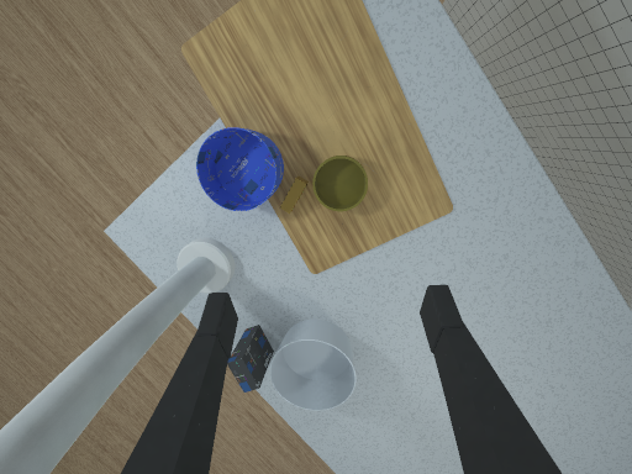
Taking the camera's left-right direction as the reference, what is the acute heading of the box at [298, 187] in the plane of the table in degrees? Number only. 60
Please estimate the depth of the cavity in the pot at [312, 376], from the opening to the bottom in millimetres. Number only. 57
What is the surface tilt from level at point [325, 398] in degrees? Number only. 84
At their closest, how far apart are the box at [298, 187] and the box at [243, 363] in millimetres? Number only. 215
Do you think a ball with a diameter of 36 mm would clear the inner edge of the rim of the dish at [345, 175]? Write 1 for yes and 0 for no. 1
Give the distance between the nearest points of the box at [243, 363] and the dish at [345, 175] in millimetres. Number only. 247
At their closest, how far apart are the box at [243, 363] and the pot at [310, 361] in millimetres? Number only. 11
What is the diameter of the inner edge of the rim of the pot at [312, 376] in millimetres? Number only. 131
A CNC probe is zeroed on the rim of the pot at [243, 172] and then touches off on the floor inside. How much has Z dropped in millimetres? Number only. 52
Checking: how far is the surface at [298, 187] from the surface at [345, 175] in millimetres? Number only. 68
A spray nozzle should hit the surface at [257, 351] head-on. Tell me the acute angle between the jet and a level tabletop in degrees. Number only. 0
